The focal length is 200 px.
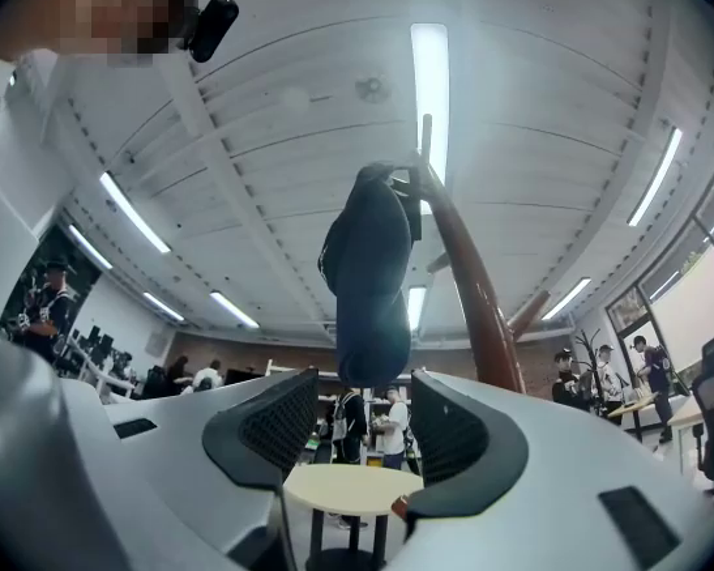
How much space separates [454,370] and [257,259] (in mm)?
3821

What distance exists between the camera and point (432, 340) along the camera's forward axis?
3543mm

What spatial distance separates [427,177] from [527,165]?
1.746 metres

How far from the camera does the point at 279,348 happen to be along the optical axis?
4084 millimetres

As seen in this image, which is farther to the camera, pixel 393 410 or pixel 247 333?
pixel 247 333

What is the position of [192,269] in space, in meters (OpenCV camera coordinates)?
(-2.733, -0.238, 2.715)

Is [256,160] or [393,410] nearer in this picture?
[256,160]

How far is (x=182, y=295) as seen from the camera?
3384 mm

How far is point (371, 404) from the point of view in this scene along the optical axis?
112.81 inches

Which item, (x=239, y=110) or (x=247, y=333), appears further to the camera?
(x=247, y=333)

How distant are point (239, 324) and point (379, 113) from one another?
452.8 centimetres

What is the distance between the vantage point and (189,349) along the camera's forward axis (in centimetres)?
423.8

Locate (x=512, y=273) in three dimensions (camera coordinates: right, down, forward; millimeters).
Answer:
(2058, -142, 2195)

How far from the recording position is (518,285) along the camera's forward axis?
237.2cm

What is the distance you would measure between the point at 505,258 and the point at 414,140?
174.0 centimetres

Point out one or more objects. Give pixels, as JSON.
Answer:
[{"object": "cap", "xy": [370, 284]}]

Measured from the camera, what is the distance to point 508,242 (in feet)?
5.888

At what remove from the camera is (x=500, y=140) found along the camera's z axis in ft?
3.360
